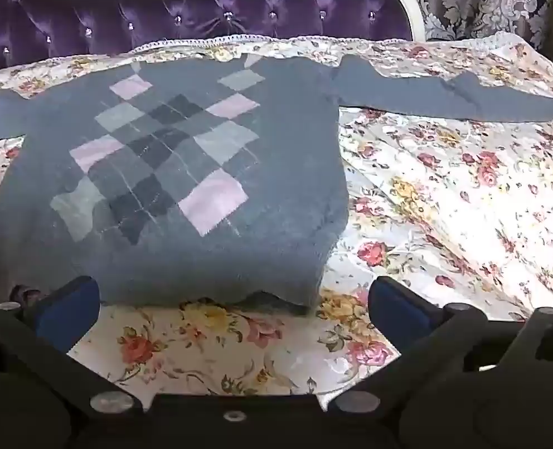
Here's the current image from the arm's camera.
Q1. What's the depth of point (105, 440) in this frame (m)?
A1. 0.049 metres.

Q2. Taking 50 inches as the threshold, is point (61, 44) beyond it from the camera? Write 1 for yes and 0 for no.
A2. 0

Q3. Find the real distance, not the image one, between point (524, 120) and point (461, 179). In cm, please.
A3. 18.8 centimetres.

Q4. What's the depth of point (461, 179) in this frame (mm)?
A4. 400 millimetres.

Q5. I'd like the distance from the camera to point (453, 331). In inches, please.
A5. 3.2 inches.

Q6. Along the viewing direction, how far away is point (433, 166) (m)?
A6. 0.409 metres.

